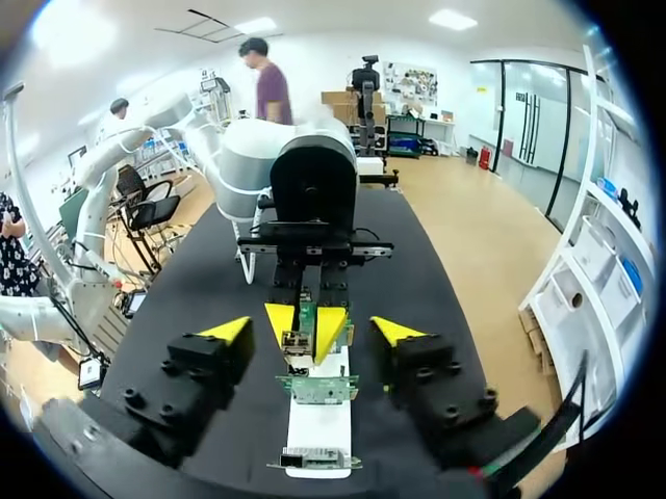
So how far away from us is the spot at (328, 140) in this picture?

153 millimetres

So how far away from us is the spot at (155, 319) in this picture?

345 millimetres

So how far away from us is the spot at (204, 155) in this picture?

367 millimetres

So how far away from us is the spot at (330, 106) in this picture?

2816 millimetres

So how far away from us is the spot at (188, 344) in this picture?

64 millimetres

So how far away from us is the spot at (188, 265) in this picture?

478 millimetres

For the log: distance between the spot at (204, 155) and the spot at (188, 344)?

408 millimetres

